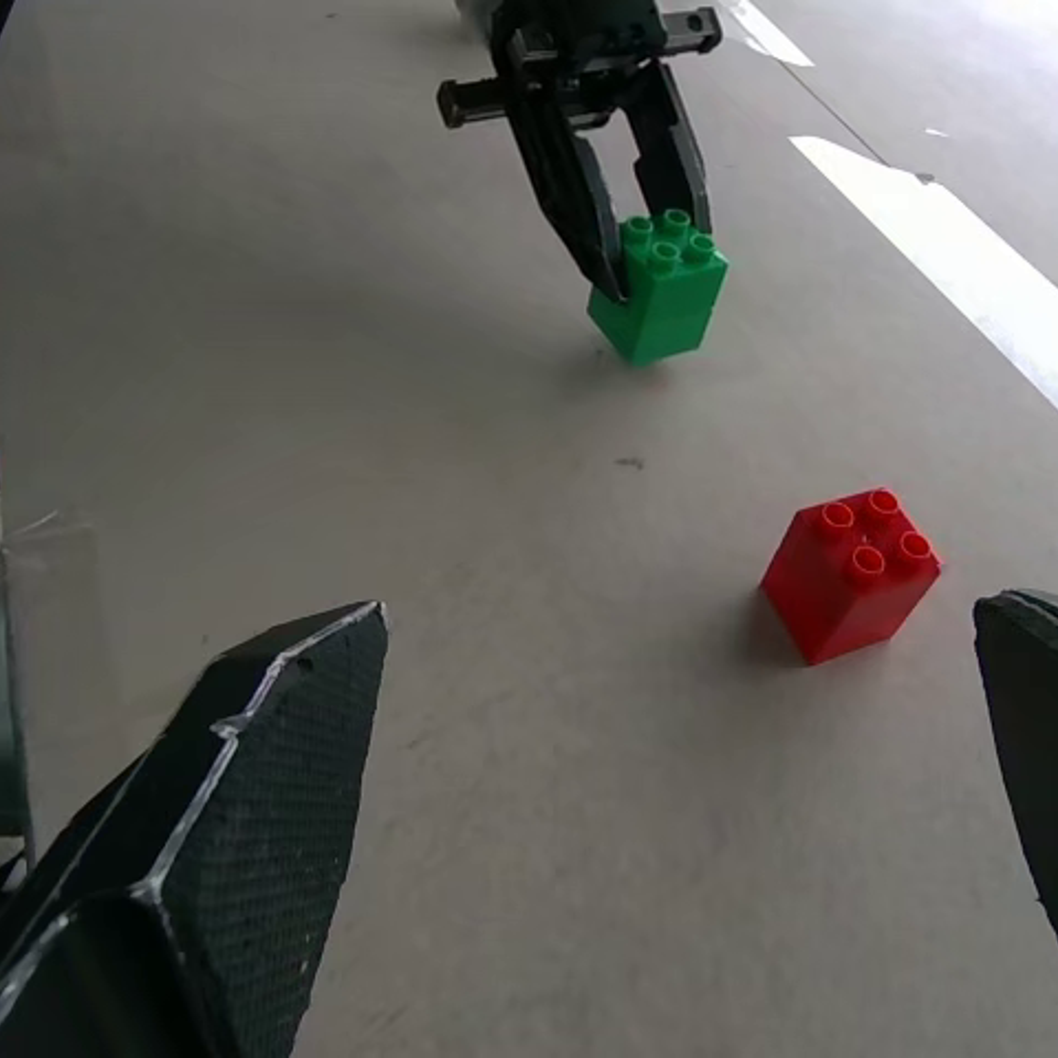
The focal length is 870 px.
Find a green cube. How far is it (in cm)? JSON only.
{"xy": [675, 265], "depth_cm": 27.6}
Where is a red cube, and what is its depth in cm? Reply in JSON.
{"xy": [851, 571], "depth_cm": 22.0}
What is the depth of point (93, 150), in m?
0.339
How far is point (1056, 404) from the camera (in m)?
0.330
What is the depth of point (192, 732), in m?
0.068
